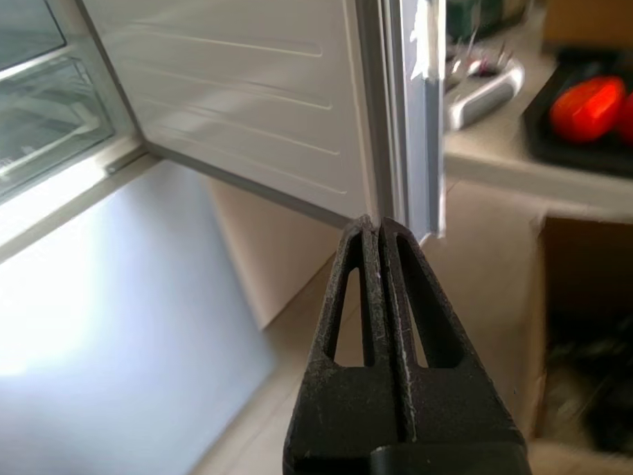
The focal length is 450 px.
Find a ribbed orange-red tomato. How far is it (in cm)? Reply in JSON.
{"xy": [584, 113], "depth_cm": 54.7}
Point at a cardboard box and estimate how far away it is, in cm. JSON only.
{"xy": [615, 267], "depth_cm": 117.6}
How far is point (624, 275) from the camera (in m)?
1.18
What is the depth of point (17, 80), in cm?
73.5
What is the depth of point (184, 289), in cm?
100.2
